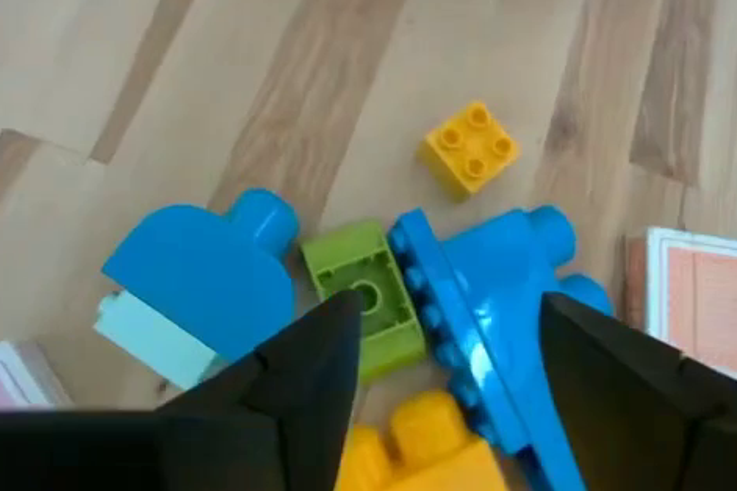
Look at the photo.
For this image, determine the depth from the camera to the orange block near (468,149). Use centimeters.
About 21.9 cm.

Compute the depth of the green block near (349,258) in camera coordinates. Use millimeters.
Roughly 197 mm.

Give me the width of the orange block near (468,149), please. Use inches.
Roughly 1.4 in.

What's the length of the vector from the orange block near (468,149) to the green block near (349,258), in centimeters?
Just about 7.0 cm.

